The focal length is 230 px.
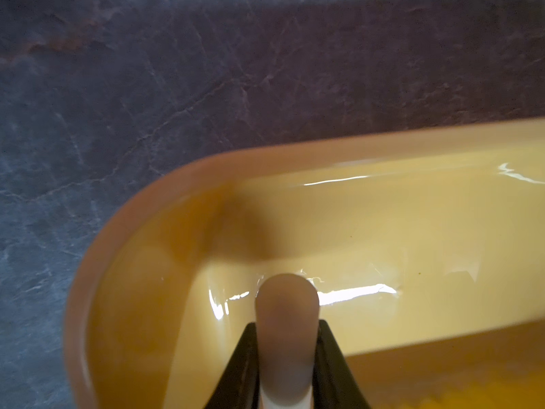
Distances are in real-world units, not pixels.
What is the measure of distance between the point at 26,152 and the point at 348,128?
149mm

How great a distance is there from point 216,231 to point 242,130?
4.8cm

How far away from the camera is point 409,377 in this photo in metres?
0.140

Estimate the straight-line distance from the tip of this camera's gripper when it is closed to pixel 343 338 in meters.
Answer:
0.058

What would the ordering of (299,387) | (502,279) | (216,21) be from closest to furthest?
(299,387), (216,21), (502,279)

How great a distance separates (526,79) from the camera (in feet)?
0.357

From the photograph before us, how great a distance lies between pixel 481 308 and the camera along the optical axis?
0.131 metres

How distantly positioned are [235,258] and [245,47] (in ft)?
0.307

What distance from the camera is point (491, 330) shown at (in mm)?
136

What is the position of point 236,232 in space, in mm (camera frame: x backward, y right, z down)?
(-117, -18, 13)

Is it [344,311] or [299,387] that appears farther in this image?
[344,311]

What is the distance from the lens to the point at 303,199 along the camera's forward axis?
0.369ft

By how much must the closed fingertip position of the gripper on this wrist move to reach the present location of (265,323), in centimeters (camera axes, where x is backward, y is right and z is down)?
(1.9, -0.8, -1.3)

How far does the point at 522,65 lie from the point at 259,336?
6.74 inches

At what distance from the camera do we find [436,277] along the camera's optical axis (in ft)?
0.412

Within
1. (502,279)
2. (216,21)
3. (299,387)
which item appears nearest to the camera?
(299,387)

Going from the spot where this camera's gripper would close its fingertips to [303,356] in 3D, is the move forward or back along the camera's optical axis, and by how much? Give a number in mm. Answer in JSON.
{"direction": "back", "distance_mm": 22}

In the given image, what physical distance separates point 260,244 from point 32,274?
0.376ft

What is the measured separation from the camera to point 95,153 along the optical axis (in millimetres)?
111

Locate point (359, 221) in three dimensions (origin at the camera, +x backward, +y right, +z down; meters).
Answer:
(-0.116, 0.045, 0.008)

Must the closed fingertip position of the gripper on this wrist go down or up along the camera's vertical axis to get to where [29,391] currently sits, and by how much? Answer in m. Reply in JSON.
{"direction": "down", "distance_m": 0.048}

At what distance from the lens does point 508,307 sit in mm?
132

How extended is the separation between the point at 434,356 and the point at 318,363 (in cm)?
11.8

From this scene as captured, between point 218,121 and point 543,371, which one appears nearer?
point 218,121

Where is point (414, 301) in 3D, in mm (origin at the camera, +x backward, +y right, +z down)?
(-129, 83, 53)

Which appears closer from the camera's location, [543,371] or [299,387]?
[299,387]

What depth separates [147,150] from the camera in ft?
0.365
